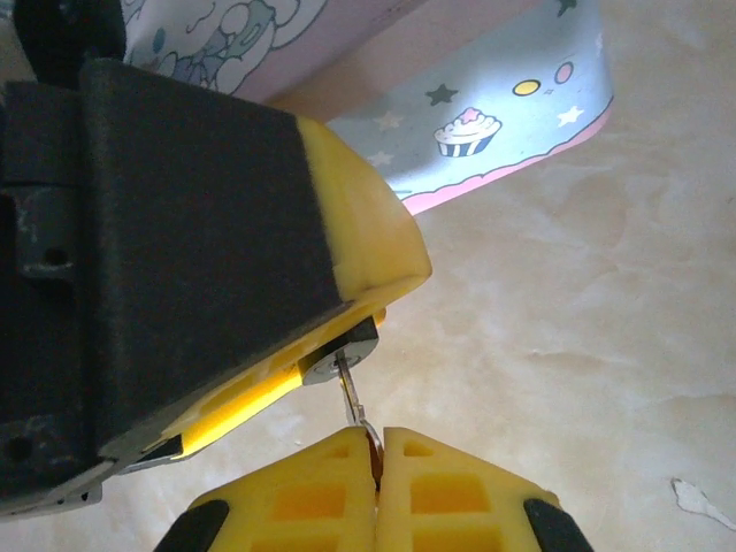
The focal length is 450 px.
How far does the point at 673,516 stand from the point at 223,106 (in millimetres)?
150

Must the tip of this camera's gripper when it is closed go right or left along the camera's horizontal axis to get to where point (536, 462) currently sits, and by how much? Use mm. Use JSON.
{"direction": "right", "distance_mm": 51}

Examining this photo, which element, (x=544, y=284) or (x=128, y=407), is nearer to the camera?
(x=128, y=407)

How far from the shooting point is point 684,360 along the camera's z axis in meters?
0.130

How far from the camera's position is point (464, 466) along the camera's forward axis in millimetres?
73

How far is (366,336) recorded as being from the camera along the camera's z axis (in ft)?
0.310

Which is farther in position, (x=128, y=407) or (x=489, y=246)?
(x=489, y=246)

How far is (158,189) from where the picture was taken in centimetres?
6.6

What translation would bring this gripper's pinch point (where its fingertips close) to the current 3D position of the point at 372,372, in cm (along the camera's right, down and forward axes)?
(0.1, -0.2, 7.2)

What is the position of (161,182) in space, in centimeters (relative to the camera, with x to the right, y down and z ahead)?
(-3.1, -1.5, 6.7)

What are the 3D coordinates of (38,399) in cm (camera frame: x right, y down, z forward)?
(-4.6, 1.6, 6.2)

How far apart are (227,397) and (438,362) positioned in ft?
0.319

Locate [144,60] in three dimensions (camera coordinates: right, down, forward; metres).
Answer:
(-0.063, -0.063, 0.127)

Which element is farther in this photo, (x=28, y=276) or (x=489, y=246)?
(x=489, y=246)

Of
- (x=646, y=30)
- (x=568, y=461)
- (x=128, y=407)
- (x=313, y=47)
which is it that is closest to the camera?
(x=128, y=407)

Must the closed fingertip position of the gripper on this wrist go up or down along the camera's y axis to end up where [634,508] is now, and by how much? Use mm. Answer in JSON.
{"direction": "down", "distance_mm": 29}

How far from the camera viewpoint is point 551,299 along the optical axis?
14.8 cm

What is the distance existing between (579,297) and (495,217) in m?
0.040

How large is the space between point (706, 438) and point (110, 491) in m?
0.226

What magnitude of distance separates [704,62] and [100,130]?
6.99 inches

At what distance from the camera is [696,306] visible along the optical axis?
0.432 feet

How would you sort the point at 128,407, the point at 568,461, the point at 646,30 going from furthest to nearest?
the point at 646,30 → the point at 568,461 → the point at 128,407

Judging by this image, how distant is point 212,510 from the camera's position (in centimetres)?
6.2

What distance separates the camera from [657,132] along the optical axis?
0.484 feet

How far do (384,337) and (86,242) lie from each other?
11.6 centimetres

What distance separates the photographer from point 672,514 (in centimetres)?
12.2

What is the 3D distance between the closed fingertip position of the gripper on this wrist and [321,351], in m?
0.023
